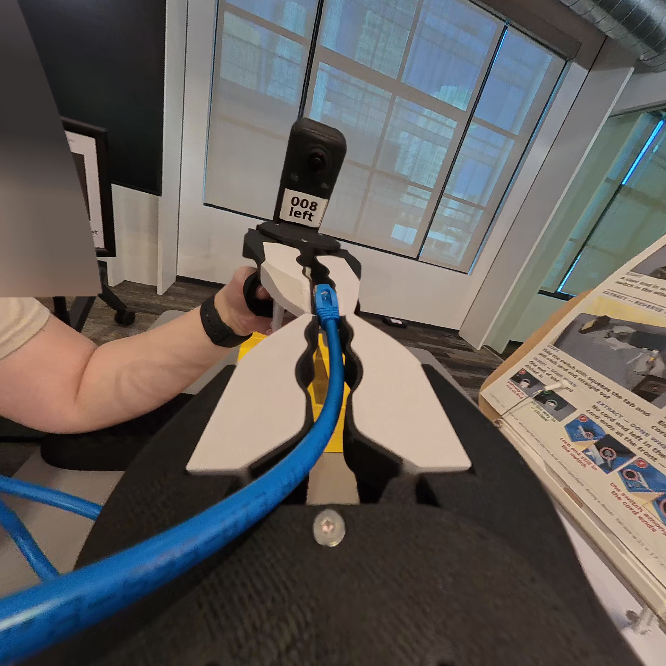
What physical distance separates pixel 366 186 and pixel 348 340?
3038mm

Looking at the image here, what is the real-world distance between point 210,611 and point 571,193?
12.858ft

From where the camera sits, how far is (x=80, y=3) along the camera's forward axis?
2.974ft

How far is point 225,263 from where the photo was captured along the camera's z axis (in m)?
2.756

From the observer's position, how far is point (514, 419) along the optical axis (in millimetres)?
359

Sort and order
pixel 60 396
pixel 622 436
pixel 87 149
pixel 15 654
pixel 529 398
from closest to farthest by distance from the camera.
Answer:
pixel 15 654
pixel 622 436
pixel 60 396
pixel 529 398
pixel 87 149

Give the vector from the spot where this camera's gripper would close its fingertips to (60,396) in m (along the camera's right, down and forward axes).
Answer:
(-0.298, 0.076, 0.162)

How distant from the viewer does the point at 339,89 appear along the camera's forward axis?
2.385m

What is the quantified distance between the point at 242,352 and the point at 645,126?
15.646 feet

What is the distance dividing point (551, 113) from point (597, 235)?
5.535 feet

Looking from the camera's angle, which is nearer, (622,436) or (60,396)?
(622,436)

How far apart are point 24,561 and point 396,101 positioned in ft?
10.841

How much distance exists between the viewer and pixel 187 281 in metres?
2.779

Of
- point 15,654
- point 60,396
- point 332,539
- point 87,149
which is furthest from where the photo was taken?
point 87,149

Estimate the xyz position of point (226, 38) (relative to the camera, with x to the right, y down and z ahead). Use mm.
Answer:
(-810, -2235, 2122)

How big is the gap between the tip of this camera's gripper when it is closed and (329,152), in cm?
15.3

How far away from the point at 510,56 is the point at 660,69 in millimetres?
1088

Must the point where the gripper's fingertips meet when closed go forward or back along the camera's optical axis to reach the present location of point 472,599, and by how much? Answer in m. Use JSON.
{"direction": "back", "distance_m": 0.103}

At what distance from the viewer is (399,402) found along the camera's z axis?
3.19 inches

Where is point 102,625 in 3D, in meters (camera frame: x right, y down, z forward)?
(-0.033, 0.042, 0.040)

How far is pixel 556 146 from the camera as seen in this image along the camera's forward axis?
273.3cm

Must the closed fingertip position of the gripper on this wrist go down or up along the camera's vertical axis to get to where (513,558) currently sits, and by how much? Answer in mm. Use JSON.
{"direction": "down", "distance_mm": 44}

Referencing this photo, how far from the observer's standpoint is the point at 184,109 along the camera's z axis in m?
2.203

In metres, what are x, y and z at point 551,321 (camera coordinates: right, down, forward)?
(0.304, -0.017, 0.388)

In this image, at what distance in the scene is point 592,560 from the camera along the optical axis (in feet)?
1.242

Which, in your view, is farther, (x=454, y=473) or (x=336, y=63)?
(x=336, y=63)

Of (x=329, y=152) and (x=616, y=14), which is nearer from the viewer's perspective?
(x=329, y=152)
